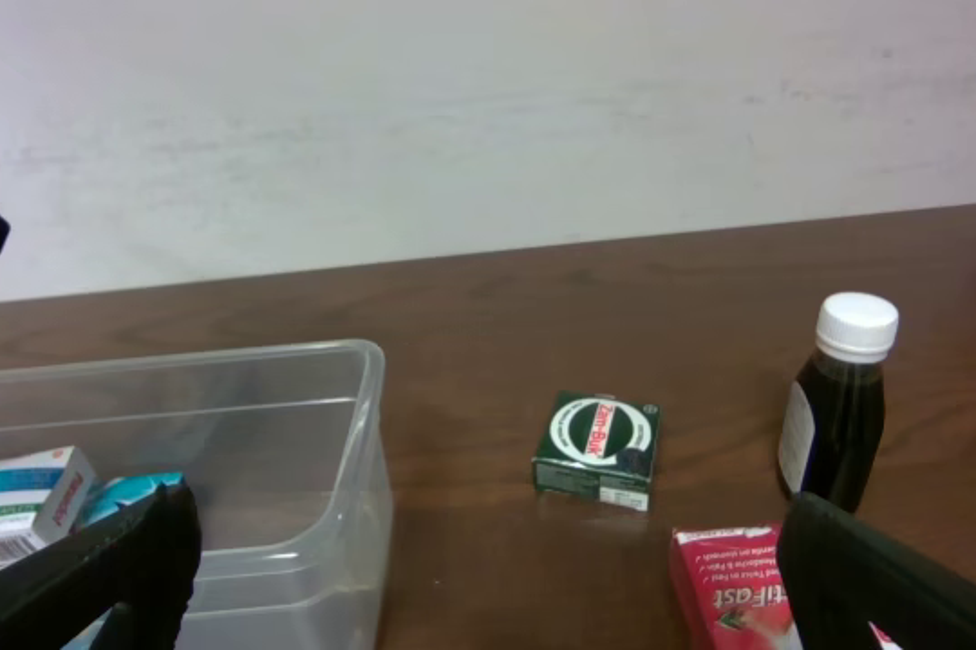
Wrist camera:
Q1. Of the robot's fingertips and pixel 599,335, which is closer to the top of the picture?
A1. pixel 599,335

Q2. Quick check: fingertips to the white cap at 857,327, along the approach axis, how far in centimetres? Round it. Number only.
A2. 15

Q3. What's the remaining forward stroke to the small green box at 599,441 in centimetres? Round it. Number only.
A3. 19

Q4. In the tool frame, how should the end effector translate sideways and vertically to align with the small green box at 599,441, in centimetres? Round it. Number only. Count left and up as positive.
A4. (-6, -12)

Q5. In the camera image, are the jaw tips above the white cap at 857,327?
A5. no

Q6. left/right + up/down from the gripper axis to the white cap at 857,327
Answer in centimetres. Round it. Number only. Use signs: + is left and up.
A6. (-16, -3)

